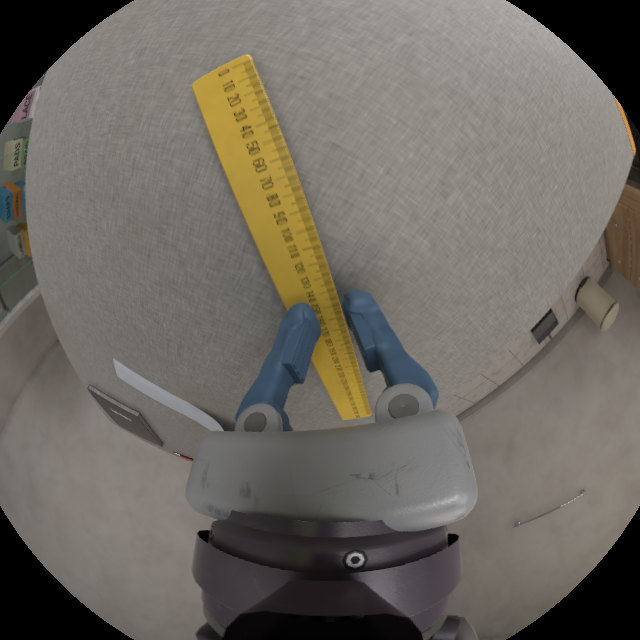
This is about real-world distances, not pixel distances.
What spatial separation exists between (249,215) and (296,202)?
26 millimetres

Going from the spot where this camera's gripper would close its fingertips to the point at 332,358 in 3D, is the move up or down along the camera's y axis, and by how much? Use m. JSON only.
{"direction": "down", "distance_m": 0.033}

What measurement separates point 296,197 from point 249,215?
0.026m

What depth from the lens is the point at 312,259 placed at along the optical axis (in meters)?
0.119

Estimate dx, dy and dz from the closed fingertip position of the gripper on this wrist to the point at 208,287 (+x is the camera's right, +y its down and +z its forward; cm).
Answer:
(-8.0, -1.8, 1.2)

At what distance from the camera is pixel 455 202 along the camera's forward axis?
0.095 metres

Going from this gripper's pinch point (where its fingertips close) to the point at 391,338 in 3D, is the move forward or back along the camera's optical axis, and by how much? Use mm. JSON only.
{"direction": "back", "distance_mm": 38}

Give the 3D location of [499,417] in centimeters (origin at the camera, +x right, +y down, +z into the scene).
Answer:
(159.6, 86.7, 139.5)

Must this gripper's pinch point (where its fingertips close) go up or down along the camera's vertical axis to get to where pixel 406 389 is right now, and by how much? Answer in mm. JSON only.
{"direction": "down", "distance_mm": 25}

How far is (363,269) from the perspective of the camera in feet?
0.410

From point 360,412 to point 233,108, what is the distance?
268mm

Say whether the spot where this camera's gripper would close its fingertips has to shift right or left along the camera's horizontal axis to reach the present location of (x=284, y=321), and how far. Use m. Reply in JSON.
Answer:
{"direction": "left", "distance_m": 0.024}

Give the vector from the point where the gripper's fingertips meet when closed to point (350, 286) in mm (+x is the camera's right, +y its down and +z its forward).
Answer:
(12, -17, 10)

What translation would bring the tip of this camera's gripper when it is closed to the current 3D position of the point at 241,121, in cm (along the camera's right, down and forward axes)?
(-4.4, -9.1, -5.1)

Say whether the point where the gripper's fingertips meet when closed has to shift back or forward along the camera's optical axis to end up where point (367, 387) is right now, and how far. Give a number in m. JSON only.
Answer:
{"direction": "forward", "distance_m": 0.075}

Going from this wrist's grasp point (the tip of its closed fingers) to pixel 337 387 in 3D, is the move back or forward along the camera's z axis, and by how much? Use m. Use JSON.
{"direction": "forward", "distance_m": 0.070}

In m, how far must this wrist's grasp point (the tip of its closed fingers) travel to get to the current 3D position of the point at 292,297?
0.028

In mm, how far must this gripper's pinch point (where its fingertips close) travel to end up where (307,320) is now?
17

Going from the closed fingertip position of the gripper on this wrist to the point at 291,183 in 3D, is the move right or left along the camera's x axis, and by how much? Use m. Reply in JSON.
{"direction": "left", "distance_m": 0.020}

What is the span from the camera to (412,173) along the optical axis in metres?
0.089
